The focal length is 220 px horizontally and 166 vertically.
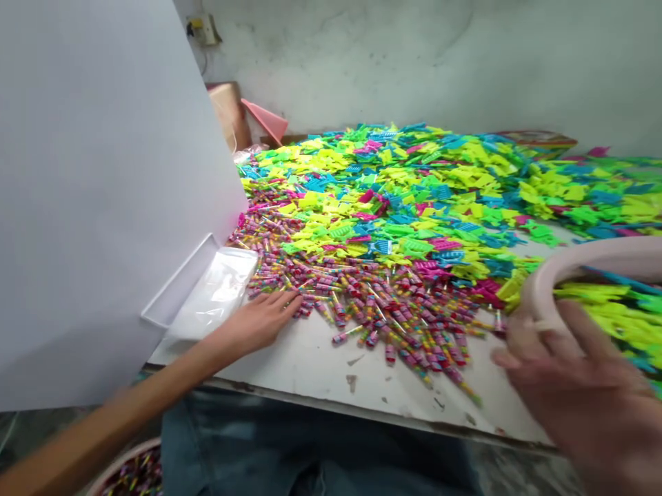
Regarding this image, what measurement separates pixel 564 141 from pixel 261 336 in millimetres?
1315

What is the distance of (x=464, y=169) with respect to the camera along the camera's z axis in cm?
71.8

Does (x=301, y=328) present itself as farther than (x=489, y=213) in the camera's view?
No

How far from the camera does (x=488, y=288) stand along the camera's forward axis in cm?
48.1

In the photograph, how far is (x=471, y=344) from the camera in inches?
15.64

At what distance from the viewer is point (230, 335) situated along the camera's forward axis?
0.27 metres

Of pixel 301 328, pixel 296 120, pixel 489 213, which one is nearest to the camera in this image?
pixel 301 328

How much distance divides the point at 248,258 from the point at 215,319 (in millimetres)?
178

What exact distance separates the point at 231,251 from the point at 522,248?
0.69 meters

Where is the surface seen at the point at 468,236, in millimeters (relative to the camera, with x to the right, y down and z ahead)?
(302, -34, 571)

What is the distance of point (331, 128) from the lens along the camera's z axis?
1.01 metres

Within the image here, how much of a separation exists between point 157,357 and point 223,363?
0.17 meters

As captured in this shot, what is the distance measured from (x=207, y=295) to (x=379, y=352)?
0.32 m

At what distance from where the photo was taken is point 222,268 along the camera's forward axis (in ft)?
1.40

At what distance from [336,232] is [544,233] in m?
0.53

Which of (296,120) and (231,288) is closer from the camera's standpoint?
(231,288)

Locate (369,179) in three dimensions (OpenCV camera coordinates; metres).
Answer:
(0.111, -0.287, 0.721)

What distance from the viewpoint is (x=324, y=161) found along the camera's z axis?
2.588 ft

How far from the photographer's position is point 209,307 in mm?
346

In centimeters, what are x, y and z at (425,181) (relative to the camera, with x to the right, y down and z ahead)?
(26.8, -26.5, 71.9)

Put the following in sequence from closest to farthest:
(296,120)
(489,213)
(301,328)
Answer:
(301,328)
(489,213)
(296,120)

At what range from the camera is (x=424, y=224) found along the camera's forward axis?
1.991 ft
